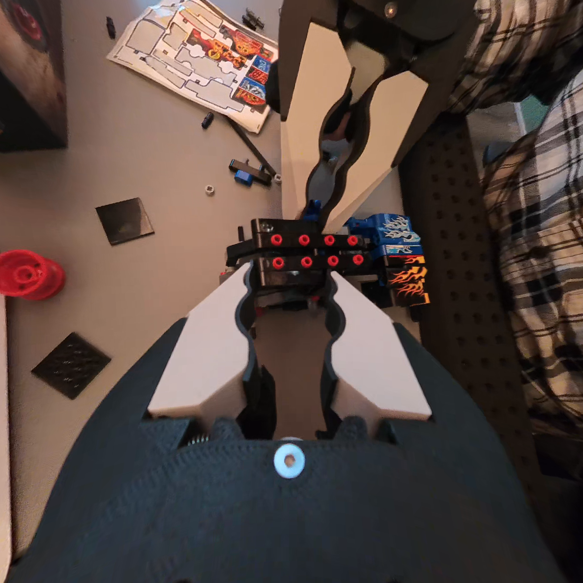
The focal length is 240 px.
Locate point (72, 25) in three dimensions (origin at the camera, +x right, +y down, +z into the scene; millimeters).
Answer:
(-193, -234, 215)

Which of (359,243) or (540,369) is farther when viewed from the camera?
(540,369)

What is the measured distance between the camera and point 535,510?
0.707 ft

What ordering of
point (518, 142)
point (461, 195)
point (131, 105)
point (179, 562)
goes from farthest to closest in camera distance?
point (518, 142)
point (461, 195)
point (131, 105)
point (179, 562)

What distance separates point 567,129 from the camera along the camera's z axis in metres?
0.213

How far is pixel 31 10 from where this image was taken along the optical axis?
0.171m

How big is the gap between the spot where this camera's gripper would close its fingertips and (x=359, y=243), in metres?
0.044

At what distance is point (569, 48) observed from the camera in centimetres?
23.0

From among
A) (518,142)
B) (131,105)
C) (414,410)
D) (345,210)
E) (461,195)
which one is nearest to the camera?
(414,410)

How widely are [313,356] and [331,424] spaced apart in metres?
0.056

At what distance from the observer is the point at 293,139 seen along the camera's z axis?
0.125 m

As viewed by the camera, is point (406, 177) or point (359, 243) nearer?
point (359, 243)

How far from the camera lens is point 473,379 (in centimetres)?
22.6

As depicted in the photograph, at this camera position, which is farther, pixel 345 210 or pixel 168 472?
pixel 345 210

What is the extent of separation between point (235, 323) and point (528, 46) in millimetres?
366

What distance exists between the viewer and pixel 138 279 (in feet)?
0.623

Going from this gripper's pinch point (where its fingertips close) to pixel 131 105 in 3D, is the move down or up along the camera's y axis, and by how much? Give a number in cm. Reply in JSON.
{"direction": "up", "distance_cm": 14.8}

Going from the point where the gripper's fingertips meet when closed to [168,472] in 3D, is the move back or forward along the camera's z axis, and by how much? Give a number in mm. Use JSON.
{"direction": "back", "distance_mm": 104}

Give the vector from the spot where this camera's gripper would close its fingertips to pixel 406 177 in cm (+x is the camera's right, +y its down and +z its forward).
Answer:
(12.6, -11.0, 11.7)

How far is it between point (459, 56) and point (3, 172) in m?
0.303

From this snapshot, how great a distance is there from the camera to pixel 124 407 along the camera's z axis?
2.48 inches

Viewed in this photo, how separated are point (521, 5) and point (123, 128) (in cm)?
35.4

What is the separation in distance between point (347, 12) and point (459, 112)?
25.2 centimetres

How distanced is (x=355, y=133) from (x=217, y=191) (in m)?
0.129

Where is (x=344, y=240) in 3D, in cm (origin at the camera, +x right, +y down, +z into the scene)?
(3.1, -3.1, 14.6)

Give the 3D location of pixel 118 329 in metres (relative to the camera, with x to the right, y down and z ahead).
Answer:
(-0.127, 0.028, 0.180)

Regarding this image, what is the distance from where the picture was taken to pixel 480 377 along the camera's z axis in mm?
228
